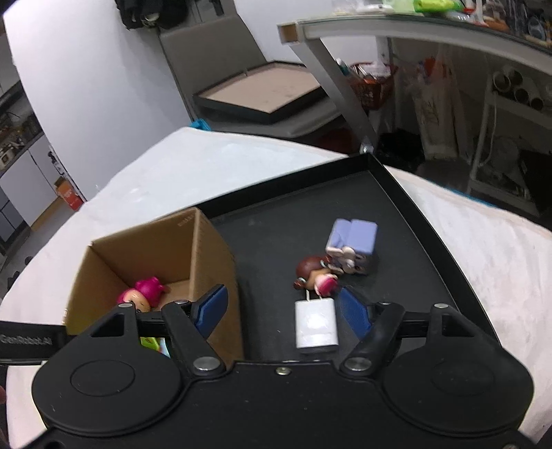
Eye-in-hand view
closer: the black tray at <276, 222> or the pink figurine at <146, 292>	The pink figurine
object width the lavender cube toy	2 inches
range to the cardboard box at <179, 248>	10 inches
